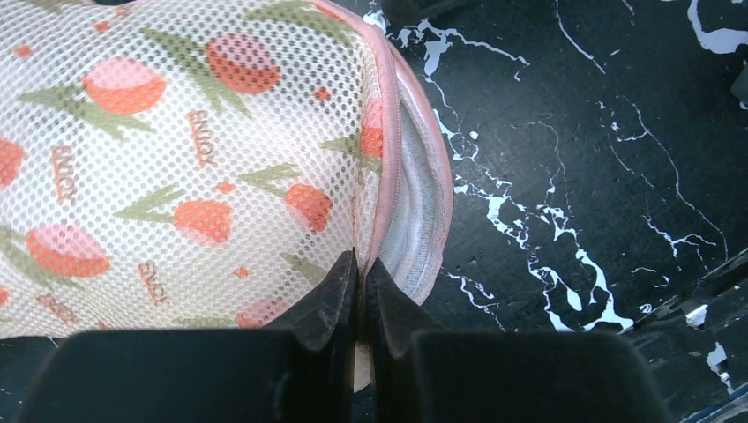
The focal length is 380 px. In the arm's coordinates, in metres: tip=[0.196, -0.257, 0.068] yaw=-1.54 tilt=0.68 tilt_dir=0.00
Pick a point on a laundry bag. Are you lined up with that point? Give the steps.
Laundry bag: pixel (221, 144)
Where the gripper would land if it went straight down: (362, 229)
Gap right in the picture ≈ -0.054 m
Gap up in the picture ≈ 0.046 m
Picture right, in the arm's axes = (cos(yaw), sin(yaw)) = (cos(-1.54), sin(-1.54)) = (0.031, -1.000)
Picture up, in the arm's axes = (-sin(yaw), cos(yaw)) = (1.000, 0.031)
Move = gap right × picture right + gap up × picture up = -0.054 × (0.031, -1.000) + 0.046 × (1.000, 0.031) = (0.044, 0.055) m
Goal = tip + move = (0.196, -0.257) + (0.044, 0.055) = (0.240, -0.202) m
Distance to move = √(0.044² + 0.055²) = 0.070 m
Lined up (within 0.02 m)? 0.070 ≥ 0.02, so no
